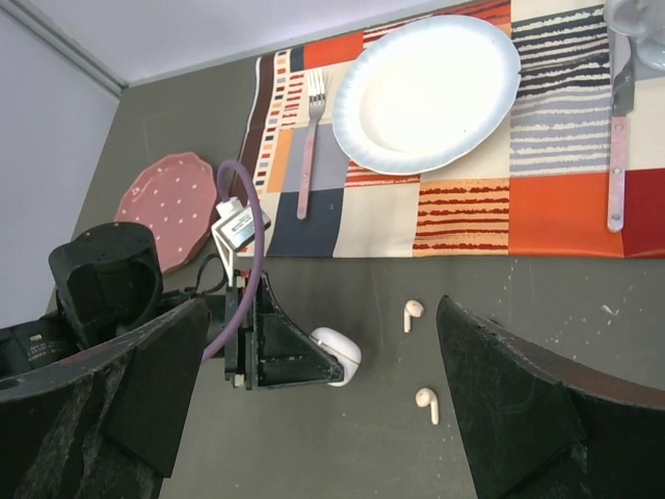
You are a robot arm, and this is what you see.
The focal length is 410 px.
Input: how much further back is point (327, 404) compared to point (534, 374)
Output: 33.2 cm
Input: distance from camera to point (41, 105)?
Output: 70.5 cm
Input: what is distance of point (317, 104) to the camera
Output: 55.3 cm
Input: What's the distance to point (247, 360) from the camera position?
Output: 33.4 cm
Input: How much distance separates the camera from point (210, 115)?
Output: 65.1 cm
